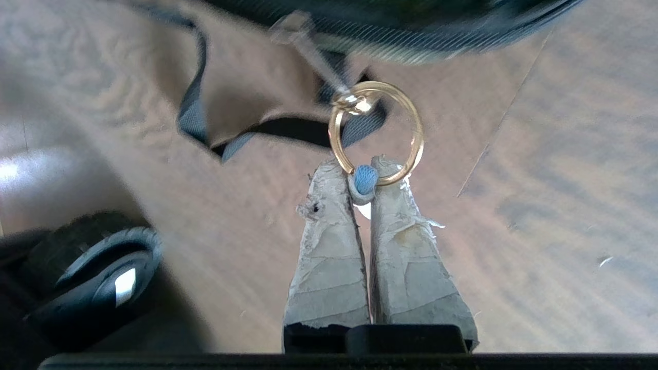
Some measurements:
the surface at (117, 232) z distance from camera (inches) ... 15.2
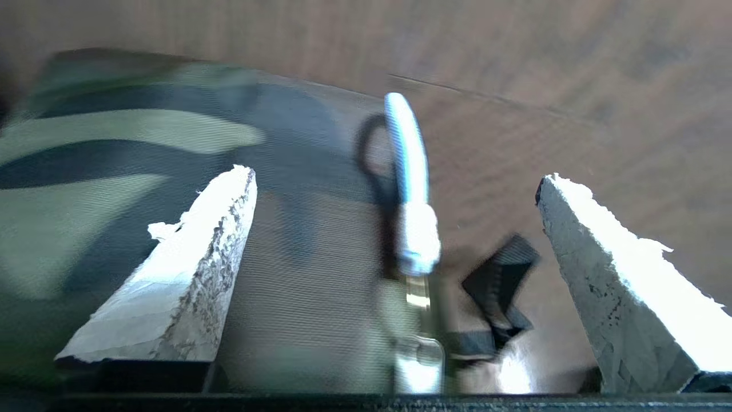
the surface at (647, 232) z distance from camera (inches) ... 11.0
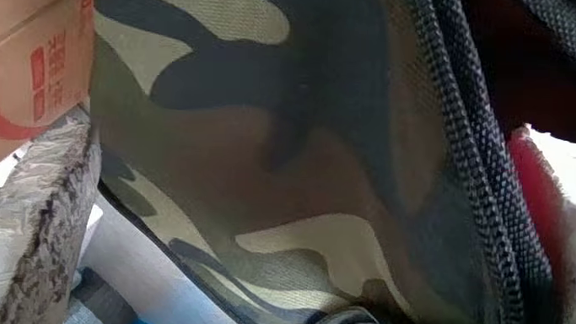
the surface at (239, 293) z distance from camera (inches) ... 13.4
